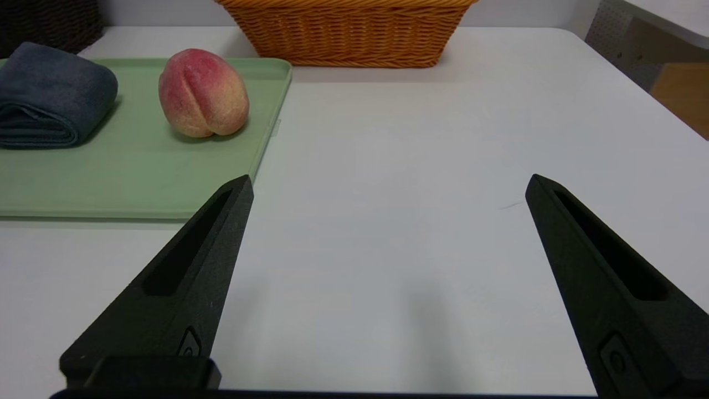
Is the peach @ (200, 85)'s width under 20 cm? Yes.
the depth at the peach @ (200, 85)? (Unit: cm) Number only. 28.5
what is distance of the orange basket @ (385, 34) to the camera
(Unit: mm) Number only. 410
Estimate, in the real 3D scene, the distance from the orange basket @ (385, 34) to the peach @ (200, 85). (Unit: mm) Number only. 224
